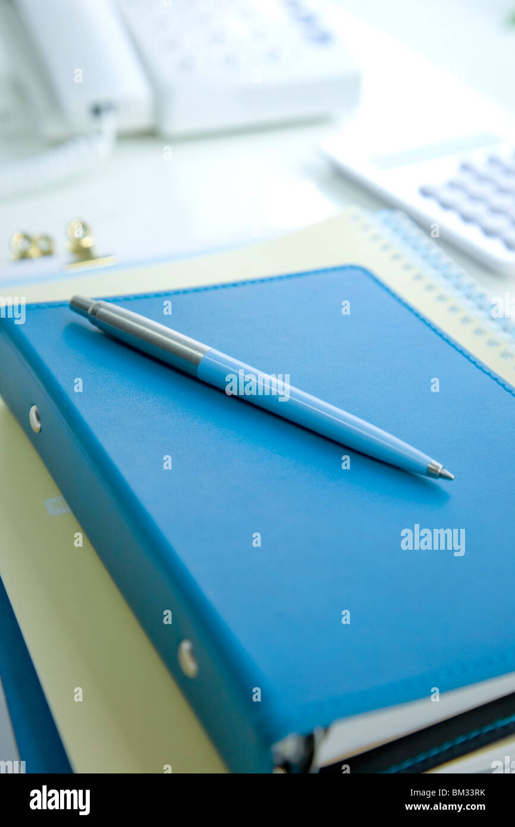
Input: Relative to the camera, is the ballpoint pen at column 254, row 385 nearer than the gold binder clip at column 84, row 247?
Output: Yep
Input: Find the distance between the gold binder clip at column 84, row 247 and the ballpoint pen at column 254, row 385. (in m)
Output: 0.165 m
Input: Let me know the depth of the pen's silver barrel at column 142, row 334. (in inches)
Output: 15.4 in
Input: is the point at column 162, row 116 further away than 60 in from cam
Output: Nope
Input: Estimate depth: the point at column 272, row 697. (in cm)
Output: 29.3 cm
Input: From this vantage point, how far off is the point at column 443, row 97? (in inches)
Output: 26.3 in
